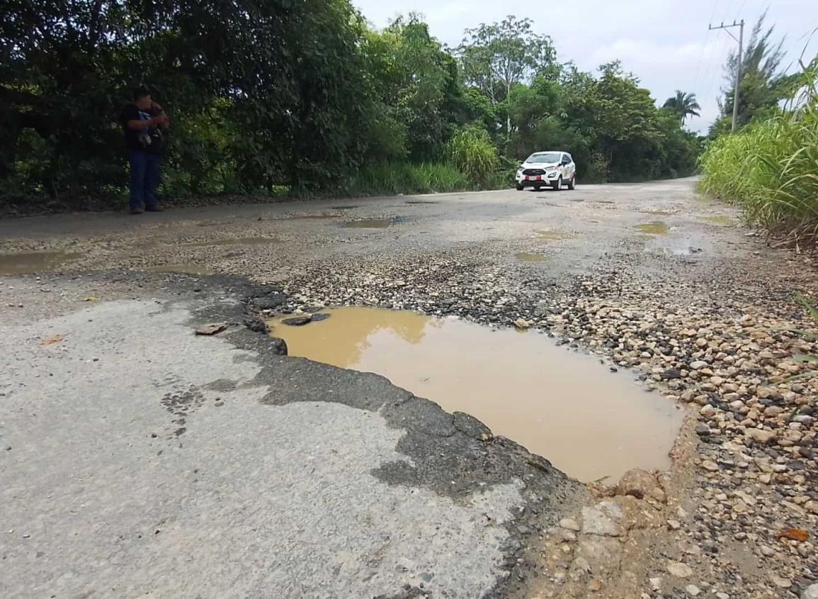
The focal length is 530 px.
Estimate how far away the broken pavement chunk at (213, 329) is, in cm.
255.9
